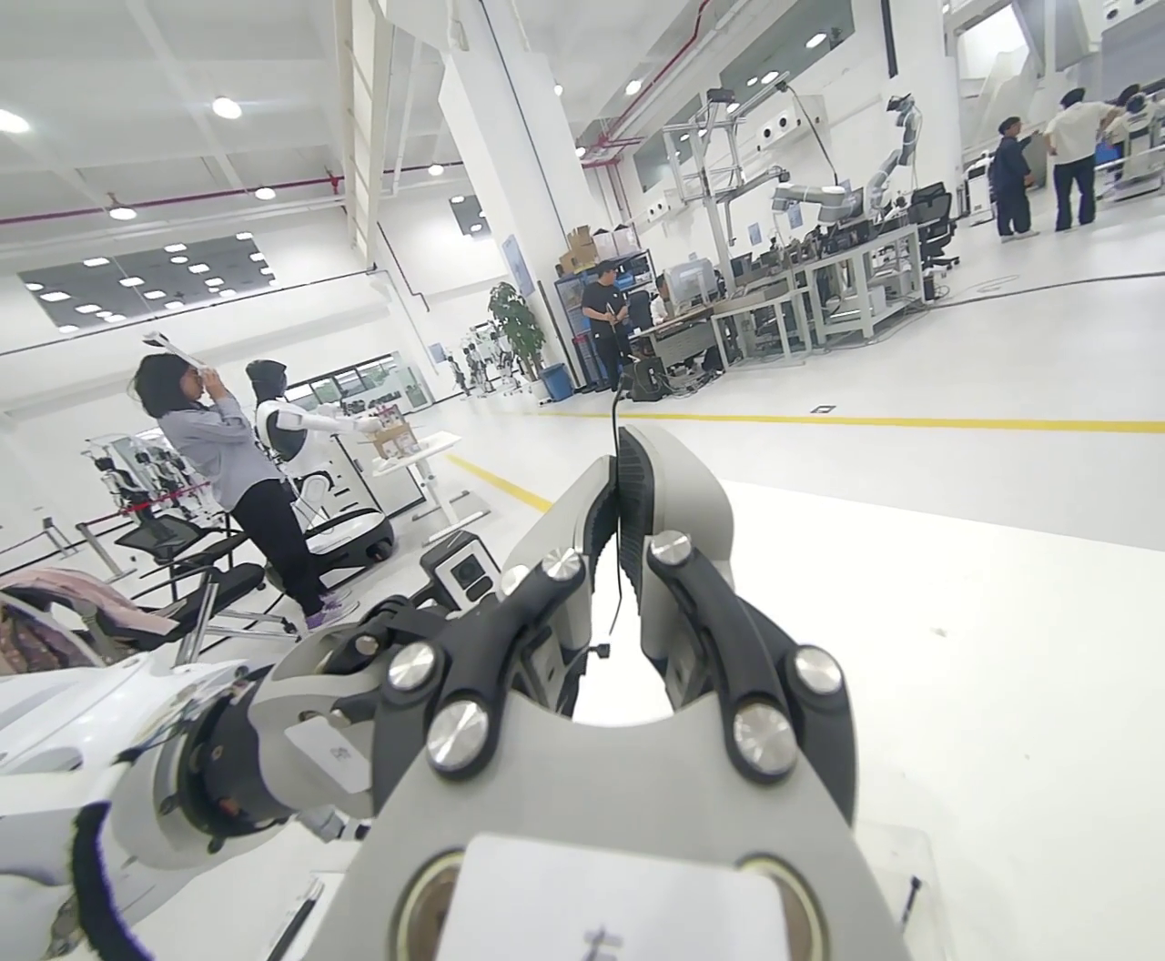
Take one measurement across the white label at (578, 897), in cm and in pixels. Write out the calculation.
Actual size ~ 3.6 cm
Edges: (453, 897), (779, 897)
Size in the image = 779 - 453 = 326 px
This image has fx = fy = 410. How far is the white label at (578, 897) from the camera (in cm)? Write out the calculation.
Depth = focal length * actual size / size in the image = 410 * 3.6 / 326 = 4.5 cm
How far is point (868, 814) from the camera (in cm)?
27.1
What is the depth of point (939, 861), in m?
0.24
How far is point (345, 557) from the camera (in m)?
2.52
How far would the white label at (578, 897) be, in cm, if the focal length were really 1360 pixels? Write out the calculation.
Depth = focal length * actual size / size in the image = 1360 * 3.6 / 326 = 15.0 cm
